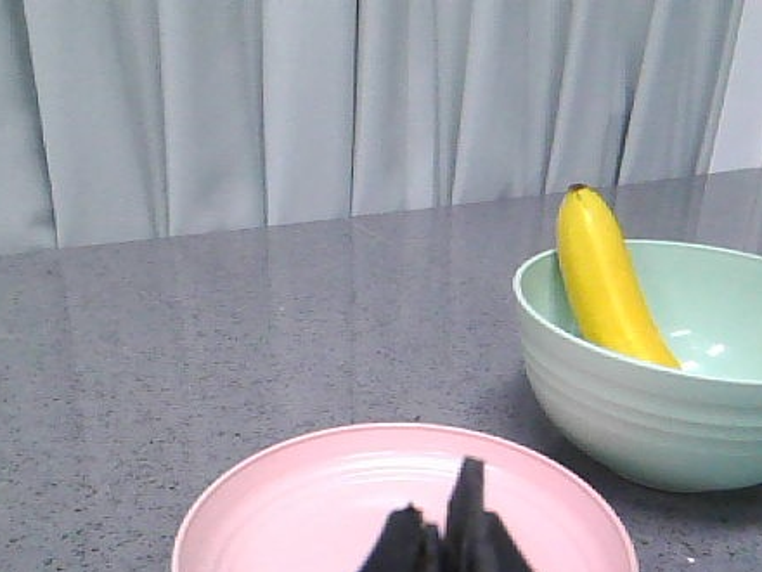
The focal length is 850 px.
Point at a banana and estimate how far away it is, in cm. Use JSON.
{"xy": [596, 267], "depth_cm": 48.5}
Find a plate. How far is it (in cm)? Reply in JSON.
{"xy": [272, 541], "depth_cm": 38.9}
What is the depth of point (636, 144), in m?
1.080
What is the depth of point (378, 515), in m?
0.414
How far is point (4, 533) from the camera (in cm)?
39.4
